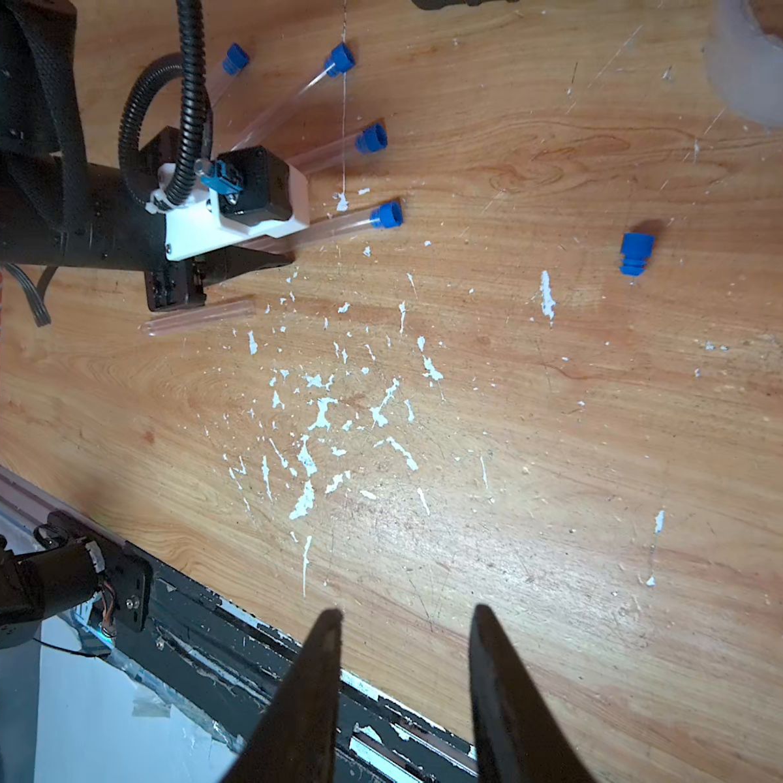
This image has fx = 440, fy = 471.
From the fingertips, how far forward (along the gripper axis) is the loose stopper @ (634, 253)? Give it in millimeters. 186 millimeters
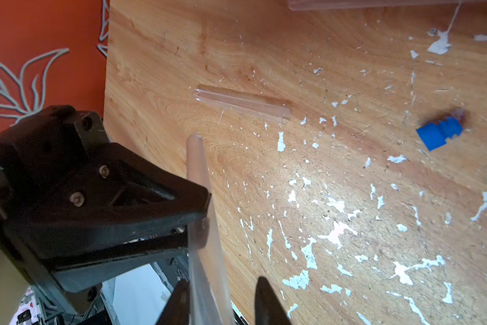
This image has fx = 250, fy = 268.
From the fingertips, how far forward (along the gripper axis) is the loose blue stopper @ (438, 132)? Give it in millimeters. 87 millimeters
